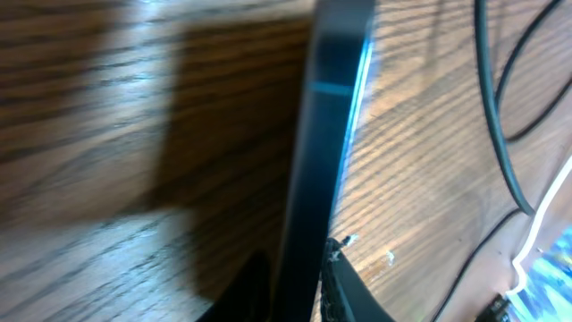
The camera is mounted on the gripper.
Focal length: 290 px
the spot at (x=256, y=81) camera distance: 9.4 cm
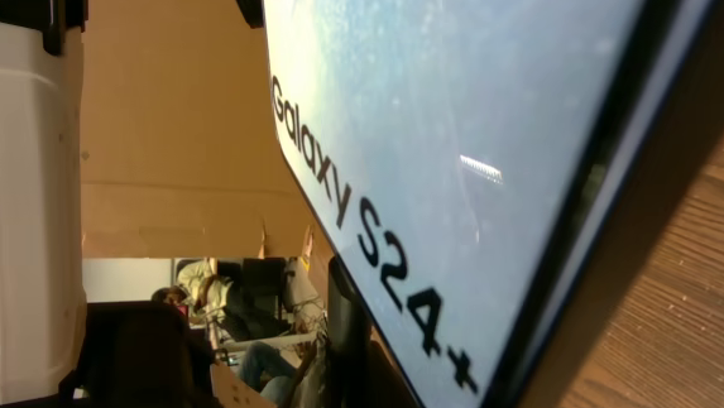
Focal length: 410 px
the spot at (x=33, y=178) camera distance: 16.5 cm
